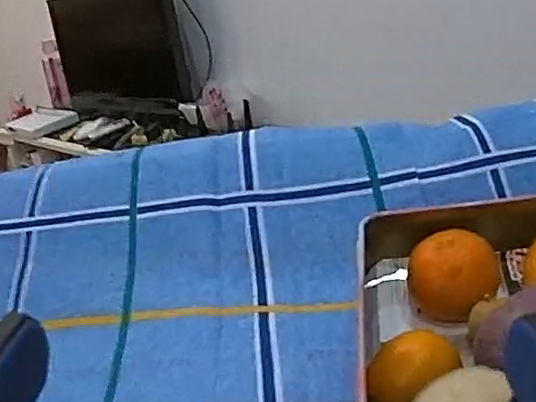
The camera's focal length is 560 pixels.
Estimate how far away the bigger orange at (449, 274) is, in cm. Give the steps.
Actual span ~ 4.4 cm
Opposite edges: (416, 304), (487, 242)
Apparent span = sqrt((487 - 416)**2 + (304 - 242)**2) = 94 px
Distance = focal length * actual span / apparent span = 560 * 4.4 / 94 = 26.2 cm
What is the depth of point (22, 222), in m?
0.360
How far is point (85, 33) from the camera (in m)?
2.041
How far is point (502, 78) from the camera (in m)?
1.233
